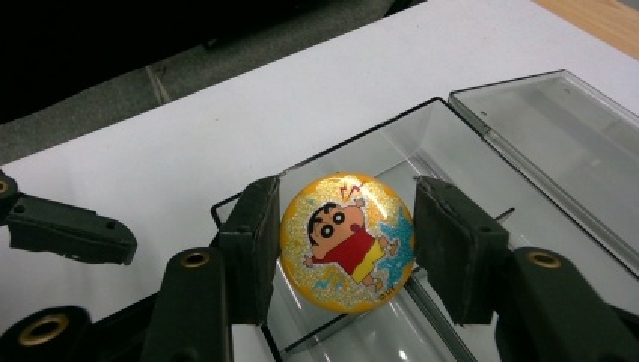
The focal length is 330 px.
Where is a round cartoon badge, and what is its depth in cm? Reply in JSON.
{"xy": [347, 240], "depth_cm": 8.5}
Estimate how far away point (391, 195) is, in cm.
9.3
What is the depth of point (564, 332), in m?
0.048
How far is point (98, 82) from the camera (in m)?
1.170
